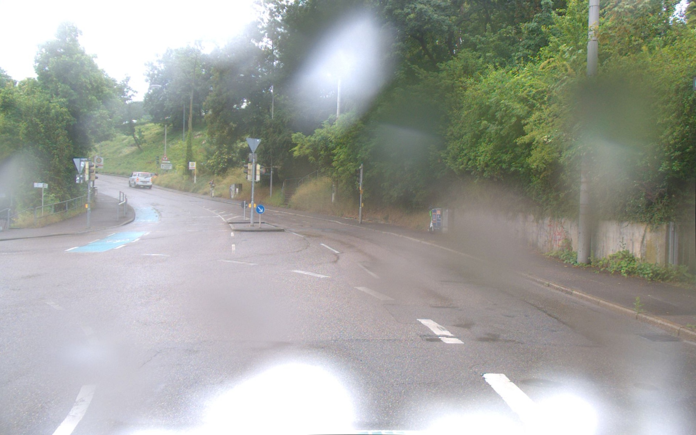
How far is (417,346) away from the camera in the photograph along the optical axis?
672 centimetres

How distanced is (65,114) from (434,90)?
22.2 m

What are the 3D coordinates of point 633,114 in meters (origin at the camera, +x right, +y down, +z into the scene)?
(5.66, -1.92, 11.82)

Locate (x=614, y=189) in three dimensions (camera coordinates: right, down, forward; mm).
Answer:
(6541, -599, 14650)

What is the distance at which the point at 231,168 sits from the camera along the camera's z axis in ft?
223

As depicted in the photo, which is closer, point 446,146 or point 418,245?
point 418,245

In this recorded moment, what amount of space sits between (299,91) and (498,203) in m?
38.4

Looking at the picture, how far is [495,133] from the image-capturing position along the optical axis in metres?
18.6

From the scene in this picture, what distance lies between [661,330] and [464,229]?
17377mm

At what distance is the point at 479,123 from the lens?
21.4 metres

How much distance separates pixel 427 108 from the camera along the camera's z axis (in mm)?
25584

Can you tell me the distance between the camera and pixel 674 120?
11.1m

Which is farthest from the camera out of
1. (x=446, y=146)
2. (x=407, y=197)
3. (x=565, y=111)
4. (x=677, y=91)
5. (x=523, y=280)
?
(x=407, y=197)

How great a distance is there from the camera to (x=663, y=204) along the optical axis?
12.5 metres

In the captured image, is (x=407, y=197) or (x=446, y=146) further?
(x=407, y=197)

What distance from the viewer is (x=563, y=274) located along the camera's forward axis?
13126 millimetres

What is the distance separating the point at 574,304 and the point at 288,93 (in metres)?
51.9

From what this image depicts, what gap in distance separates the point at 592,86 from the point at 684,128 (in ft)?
10.3

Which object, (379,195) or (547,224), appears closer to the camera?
(547,224)

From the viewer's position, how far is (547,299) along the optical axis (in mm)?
10422

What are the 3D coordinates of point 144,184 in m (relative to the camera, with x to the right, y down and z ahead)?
(-25.87, -3.49, 72.38)

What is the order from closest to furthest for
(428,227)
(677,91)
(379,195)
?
(677,91) → (428,227) → (379,195)

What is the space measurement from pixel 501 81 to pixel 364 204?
14.9m
